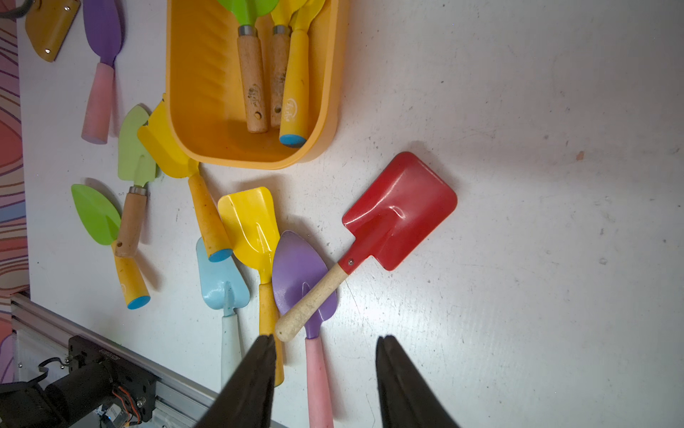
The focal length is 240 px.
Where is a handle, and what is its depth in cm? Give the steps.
Pixel: (98, 109)
Edge pixels: (93, 143), (104, 64)
Apparent size = sqrt((104 - 93)^2 + (143 - 64)^2) = 80 px
Physical size ≈ 10.4 cm
Depth = focal length * physical size / apparent size = 240 * 10.4 / 80 = 31.2 cm
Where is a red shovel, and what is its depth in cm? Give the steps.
Pixel: (407, 201)
Edge pixels: (280, 339), (434, 172)
Apparent size = sqrt((434 - 280)^2 + (339 - 172)^2) = 227 px
Physical size ≈ 20.3 cm
Depth = focal length * physical size / apparent size = 240 * 20.3 / 227 = 21.5 cm
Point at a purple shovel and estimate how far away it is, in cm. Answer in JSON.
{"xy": [300, 269], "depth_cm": 26.0}
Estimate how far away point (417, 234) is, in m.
0.22
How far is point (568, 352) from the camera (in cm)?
19.8
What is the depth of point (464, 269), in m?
0.22
